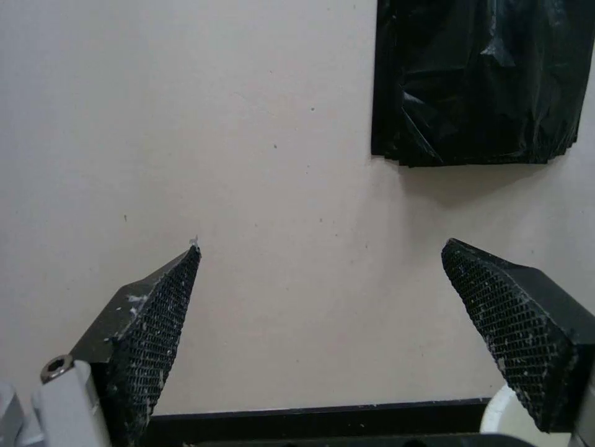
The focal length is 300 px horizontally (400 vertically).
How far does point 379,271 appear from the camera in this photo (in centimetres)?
52.0

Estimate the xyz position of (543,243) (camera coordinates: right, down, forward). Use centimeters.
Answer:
(41.5, 2.2, 50.2)

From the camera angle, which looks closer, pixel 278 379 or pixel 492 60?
pixel 492 60

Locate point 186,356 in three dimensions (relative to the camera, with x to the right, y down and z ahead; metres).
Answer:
(-0.200, 0.179, 0.551)

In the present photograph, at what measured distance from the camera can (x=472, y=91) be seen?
16.00 inches

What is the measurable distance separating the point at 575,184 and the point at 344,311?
1.319 feet

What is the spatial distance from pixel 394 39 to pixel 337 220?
8.67 inches

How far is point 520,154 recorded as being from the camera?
0.438 m

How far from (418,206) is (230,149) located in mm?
314

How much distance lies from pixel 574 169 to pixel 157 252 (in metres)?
0.690

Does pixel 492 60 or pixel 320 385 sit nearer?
pixel 492 60

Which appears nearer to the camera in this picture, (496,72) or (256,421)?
(496,72)

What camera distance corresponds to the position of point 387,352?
550mm

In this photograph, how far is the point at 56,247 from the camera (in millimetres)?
517

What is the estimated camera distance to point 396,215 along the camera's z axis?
0.500 m

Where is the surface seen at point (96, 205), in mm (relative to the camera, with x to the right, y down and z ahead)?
(-334, -26, 502)

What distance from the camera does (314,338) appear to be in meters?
0.546

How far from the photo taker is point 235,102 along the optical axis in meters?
0.469

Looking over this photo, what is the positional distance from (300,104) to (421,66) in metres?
0.178

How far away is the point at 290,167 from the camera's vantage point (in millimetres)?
487

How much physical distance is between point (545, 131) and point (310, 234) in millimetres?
365
